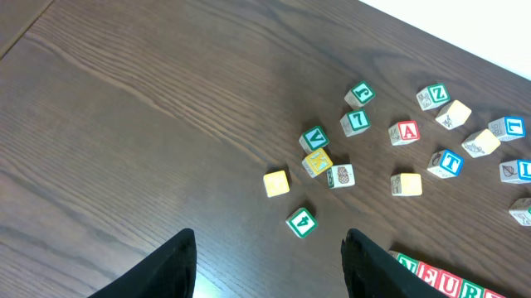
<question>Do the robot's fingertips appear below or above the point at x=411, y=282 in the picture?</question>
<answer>The robot's fingertips appear above the point at x=411, y=282 in the picture.</answer>
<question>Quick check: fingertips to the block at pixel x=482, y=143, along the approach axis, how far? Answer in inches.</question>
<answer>Approx. 11.6 in.</answer>
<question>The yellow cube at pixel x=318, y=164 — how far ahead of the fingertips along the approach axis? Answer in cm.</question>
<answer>I'd say 26.2 cm.</answer>
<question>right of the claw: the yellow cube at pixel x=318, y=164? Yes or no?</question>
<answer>Yes</answer>
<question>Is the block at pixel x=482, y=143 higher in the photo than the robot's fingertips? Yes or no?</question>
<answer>Yes.</answer>
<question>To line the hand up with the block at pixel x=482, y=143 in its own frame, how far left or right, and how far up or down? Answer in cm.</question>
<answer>In gripper coordinates, pointing the fingers straight at the block at pixel x=482, y=143 calls for a shift of 32.4 cm right and 9.7 cm down.</answer>
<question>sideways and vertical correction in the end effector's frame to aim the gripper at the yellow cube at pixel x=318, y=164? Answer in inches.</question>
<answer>It's 2.8 in right and 4.5 in down in the gripper's frame.</answer>
